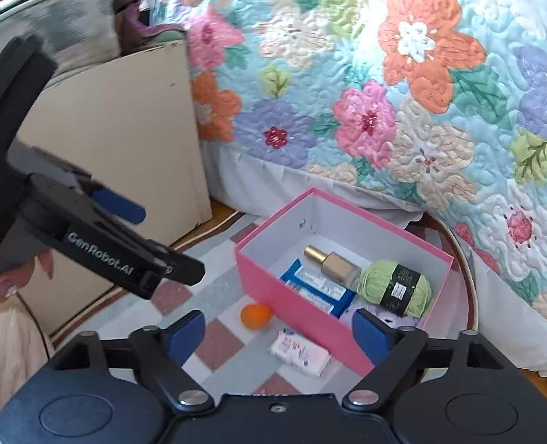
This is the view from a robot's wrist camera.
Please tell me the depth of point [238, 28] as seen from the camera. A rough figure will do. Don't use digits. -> forty-seven centimetres
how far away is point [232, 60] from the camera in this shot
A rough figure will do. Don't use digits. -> forty-seven centimetres
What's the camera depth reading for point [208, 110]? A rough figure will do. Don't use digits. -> fifty-five centimetres
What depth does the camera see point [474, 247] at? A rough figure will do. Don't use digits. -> thirty-six centimetres
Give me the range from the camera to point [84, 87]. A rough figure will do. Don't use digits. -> thirty-two centimetres
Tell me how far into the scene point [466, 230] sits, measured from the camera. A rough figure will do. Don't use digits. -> thirty-six centimetres
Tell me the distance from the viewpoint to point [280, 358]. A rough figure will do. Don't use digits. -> thirty-eight centimetres
